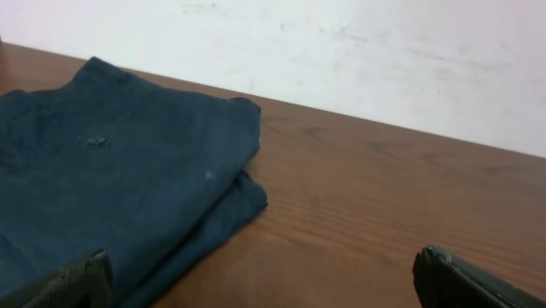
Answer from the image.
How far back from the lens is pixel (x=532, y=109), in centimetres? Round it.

58 centimetres

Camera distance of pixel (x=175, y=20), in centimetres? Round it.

54 centimetres

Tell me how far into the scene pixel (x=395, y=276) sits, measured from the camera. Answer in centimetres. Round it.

32 centimetres

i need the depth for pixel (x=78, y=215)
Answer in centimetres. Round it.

20 centimetres

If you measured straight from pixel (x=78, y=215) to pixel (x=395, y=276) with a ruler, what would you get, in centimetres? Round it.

28 centimetres

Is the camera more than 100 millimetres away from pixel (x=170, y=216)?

yep

